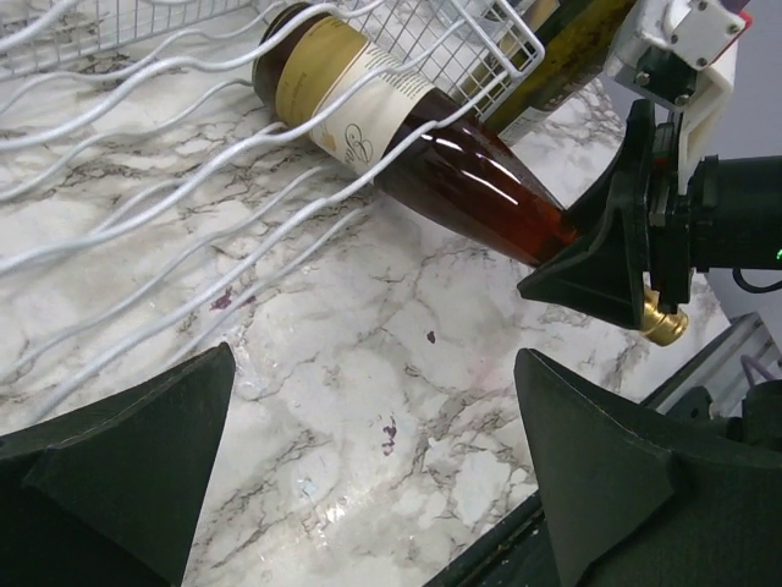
<question>Along the line the hand is pointing, how far ahead of the fingertips does the wine bottle at (457,176) lie? Tell me briefly.</question>
<answer>165 mm from the fingertips.</answer>
<question>How far would my fingertips travel in a straight line to get to the gold cap? Tell me briefly.</question>
<answer>roughly 224 mm</answer>
<question>Which side of the fingers is the wine bottle at (457,176) on, and how far over? Tell me briefly.</question>
<answer>Around 45 mm to the right.</answer>
